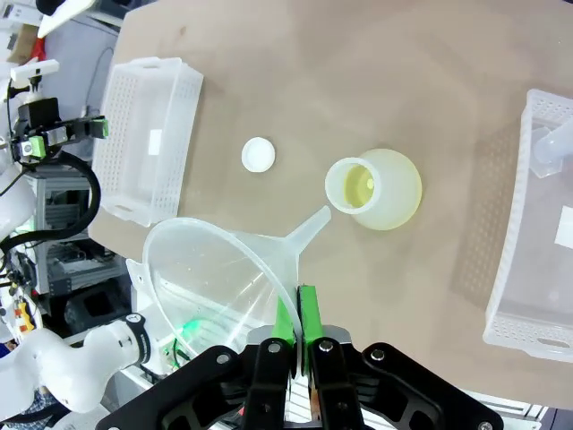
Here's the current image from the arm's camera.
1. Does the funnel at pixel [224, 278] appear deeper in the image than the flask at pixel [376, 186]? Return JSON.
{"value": false}
